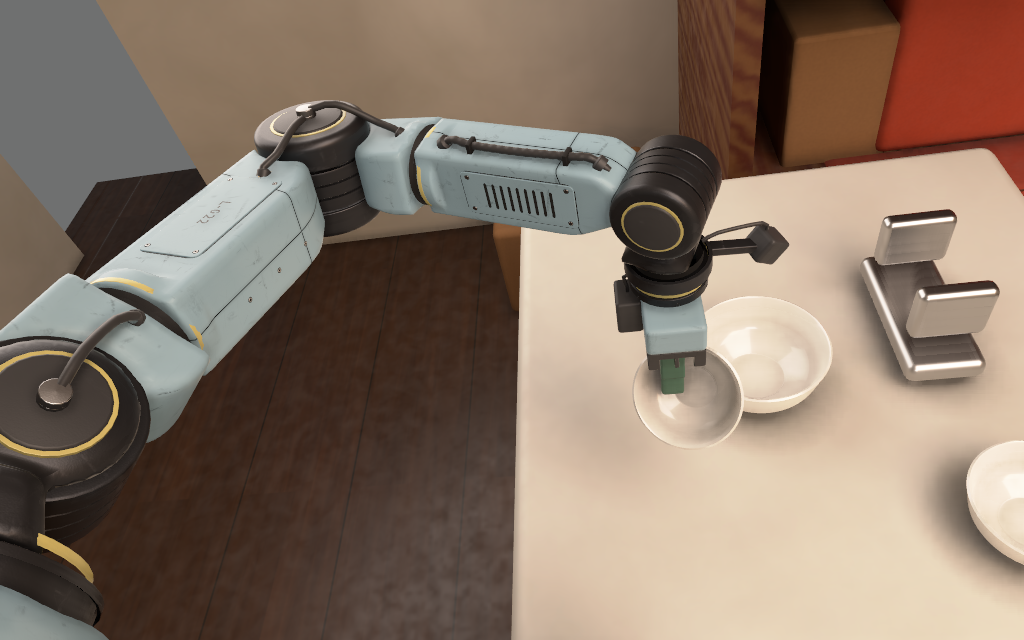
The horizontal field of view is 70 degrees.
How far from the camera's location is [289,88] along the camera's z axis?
1985 mm

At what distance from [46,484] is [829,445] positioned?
2.296 ft

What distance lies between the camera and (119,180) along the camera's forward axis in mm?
2906

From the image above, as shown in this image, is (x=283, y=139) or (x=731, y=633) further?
(x=731, y=633)

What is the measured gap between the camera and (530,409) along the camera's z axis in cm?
87.3

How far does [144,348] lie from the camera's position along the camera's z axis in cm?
43.4

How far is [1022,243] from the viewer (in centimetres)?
90.9

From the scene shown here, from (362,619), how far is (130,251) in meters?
1.237

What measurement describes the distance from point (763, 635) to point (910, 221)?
1.522 ft

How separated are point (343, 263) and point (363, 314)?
25.5cm

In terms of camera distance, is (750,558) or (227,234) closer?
(227,234)

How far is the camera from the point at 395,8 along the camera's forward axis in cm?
181.5

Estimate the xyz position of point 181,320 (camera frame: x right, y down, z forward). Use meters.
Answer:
(-0.207, 0.000, 0.461)

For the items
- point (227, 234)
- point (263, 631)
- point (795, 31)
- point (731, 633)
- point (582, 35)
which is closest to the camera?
point (227, 234)

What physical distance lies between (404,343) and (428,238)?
1.419 ft

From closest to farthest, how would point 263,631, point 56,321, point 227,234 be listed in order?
point 56,321 → point 227,234 → point 263,631

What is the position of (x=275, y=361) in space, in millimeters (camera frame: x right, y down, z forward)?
(-670, 118, 2087)

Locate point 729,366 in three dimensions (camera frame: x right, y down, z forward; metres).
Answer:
(0.189, 0.040, 0.639)

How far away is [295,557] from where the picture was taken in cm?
166.3

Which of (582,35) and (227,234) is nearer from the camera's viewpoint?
(227,234)

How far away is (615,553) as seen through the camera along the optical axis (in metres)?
0.738

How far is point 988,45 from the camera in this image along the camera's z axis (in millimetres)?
1183

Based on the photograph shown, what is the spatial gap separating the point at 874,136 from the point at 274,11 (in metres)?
1.408
